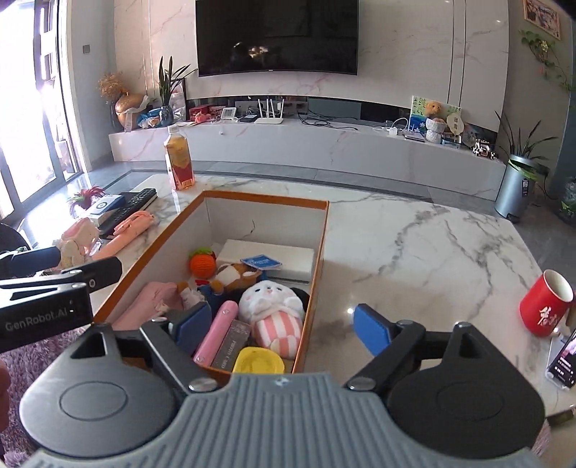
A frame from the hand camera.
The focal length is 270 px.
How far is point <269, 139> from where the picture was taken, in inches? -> 72.0 inches.
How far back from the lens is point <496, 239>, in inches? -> 20.8 inches.
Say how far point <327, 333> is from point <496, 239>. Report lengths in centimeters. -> 52.9 centimeters.
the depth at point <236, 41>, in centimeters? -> 155.5 centimeters.
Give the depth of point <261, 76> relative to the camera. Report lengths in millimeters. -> 1776 millimeters.
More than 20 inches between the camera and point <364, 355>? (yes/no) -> No.
